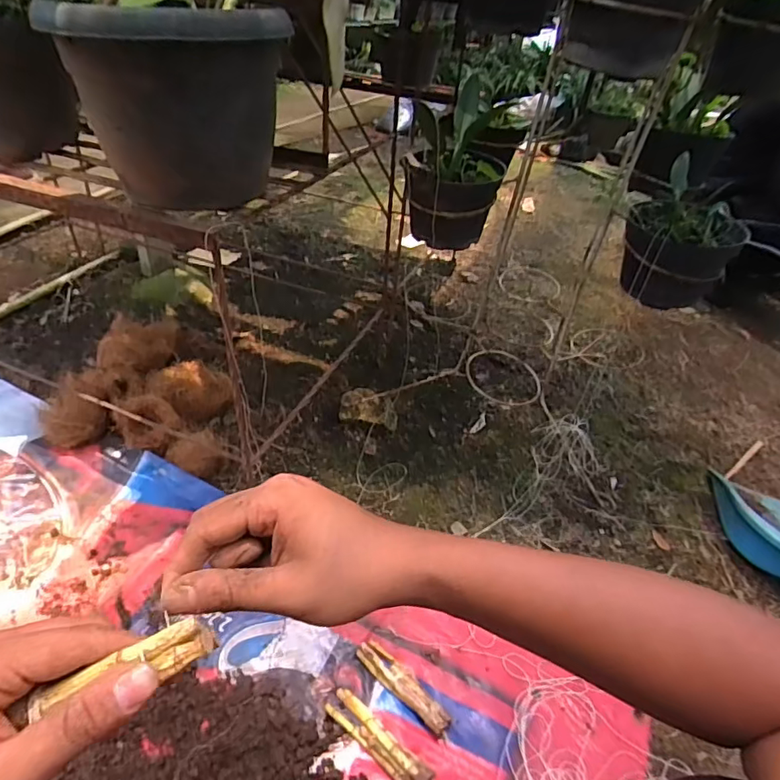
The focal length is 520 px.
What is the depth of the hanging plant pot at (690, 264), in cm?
74.9
